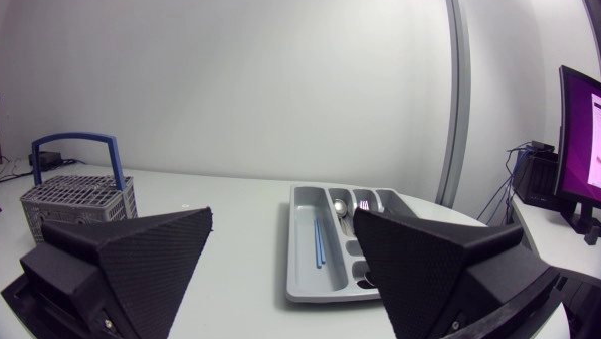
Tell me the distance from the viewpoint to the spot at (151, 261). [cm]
5 centimeters

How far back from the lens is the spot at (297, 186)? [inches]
23 inches

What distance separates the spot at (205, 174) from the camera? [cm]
80 centimeters

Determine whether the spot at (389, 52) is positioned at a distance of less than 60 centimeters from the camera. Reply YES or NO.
NO

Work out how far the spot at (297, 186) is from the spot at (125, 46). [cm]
87 centimeters

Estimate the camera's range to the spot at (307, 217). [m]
0.54 meters

